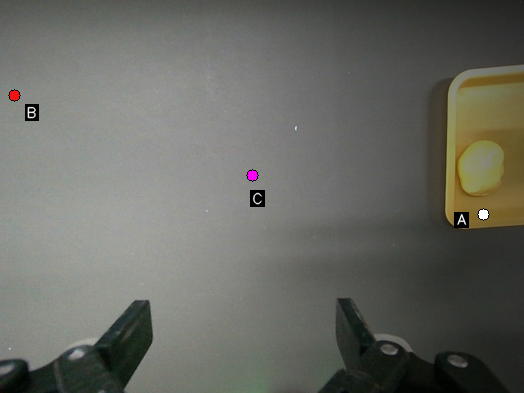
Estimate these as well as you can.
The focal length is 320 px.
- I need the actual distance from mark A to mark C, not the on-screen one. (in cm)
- 41.7 cm.
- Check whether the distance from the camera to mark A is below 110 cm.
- Yes.
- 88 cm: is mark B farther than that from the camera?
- No.
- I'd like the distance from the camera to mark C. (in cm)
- 56.8 cm.
